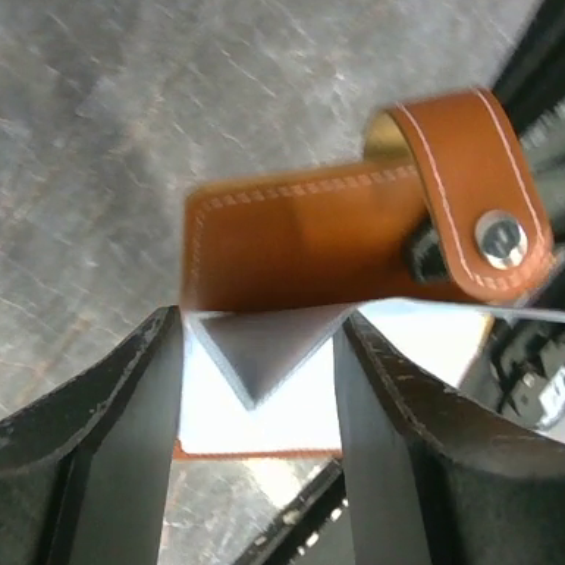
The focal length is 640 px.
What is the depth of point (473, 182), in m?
0.116
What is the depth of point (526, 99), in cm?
13.8
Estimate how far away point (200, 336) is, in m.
0.145
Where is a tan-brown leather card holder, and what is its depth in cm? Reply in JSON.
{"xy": [295, 234], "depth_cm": 13.7}
